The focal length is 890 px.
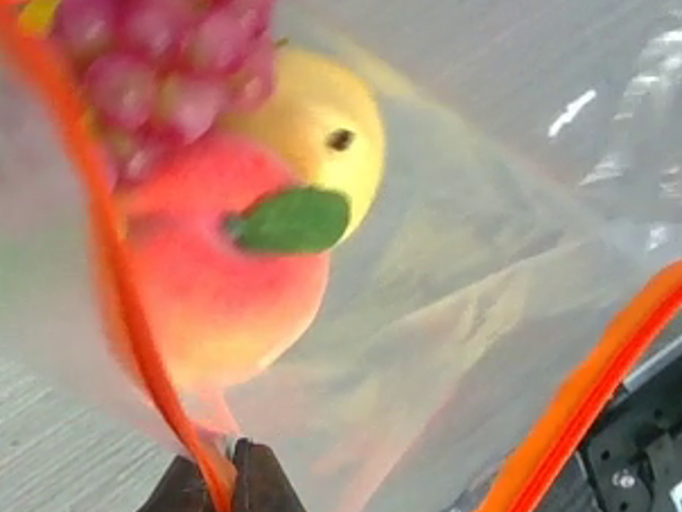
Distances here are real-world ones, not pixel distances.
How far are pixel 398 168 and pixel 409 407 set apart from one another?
4.66 inches

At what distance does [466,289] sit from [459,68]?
0.340 ft

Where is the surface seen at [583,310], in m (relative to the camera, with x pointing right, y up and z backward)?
(0.126, -0.030, -0.480)

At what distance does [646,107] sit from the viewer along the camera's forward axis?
47.2cm

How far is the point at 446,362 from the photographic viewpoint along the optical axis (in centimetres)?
44.5

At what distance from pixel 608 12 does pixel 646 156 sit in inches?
3.06

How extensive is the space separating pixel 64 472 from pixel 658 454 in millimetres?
339

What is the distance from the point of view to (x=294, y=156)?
0.273 metres

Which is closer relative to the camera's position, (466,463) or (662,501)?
(466,463)

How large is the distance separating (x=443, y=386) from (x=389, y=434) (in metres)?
0.036

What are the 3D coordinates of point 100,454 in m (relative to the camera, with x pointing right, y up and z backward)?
(-0.103, -0.085, -0.364)

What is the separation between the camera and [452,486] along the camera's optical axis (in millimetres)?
463

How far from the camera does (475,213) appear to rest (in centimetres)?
43.4

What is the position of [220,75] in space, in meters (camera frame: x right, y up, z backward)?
(-0.035, 0.051, -0.257)

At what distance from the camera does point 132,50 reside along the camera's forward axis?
0.246 meters

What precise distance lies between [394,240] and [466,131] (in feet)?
0.195

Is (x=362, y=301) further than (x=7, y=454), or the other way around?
(x=362, y=301)

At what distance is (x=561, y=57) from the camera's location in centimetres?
44.0

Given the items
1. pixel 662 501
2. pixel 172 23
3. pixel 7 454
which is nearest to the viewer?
pixel 172 23

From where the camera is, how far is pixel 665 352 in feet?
1.677

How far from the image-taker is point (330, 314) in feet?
1.345

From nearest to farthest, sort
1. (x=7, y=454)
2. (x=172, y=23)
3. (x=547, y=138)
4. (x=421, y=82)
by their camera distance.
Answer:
1. (x=172, y=23)
2. (x=7, y=454)
3. (x=421, y=82)
4. (x=547, y=138)
